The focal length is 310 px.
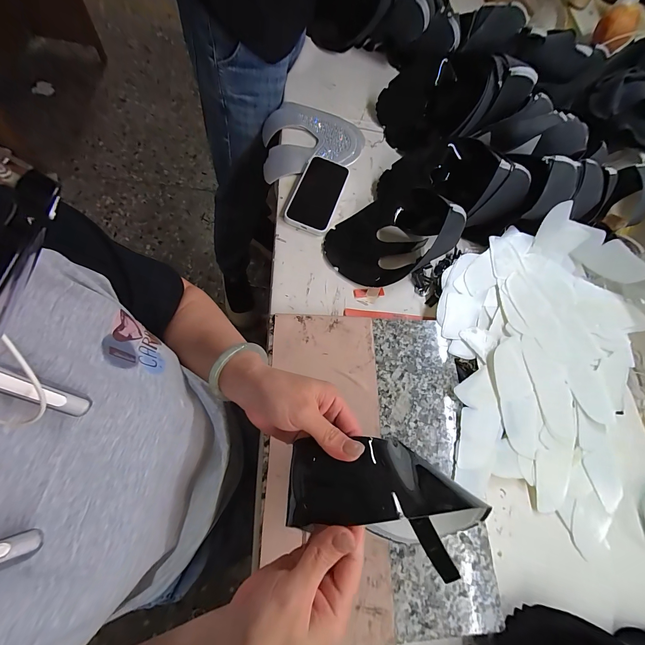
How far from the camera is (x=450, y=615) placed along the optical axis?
1.124ft

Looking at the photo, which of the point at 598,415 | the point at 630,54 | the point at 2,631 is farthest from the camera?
the point at 630,54

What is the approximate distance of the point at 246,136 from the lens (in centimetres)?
67.2

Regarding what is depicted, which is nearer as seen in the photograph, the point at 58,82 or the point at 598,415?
the point at 598,415

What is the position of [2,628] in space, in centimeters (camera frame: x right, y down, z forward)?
(-17.1, 16.3, 16.3)

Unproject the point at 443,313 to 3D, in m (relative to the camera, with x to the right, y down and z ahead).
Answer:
(0.196, -0.014, 0.492)

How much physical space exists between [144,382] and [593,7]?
151.0 centimetres

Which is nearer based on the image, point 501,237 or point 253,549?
point 253,549

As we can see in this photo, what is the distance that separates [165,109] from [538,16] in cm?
162.6

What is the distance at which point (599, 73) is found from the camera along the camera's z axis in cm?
65.9

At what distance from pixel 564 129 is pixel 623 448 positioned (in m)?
0.564

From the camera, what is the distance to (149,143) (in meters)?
1.482

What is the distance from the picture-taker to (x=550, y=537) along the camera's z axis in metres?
0.410

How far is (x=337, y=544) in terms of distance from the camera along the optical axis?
8.68 inches

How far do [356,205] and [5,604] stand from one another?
61.2 centimetres

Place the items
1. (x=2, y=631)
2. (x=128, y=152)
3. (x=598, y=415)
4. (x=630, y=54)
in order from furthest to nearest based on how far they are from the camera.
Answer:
(x=128, y=152) > (x=630, y=54) > (x=598, y=415) > (x=2, y=631)

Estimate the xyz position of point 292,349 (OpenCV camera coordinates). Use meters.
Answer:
(-0.042, 0.038, 0.433)

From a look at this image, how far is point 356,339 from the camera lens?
454mm

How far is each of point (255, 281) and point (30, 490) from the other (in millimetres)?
1185

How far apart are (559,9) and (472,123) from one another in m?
0.737

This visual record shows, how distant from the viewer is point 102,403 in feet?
0.727

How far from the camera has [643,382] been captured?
1.800 ft

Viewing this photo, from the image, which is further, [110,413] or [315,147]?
[315,147]
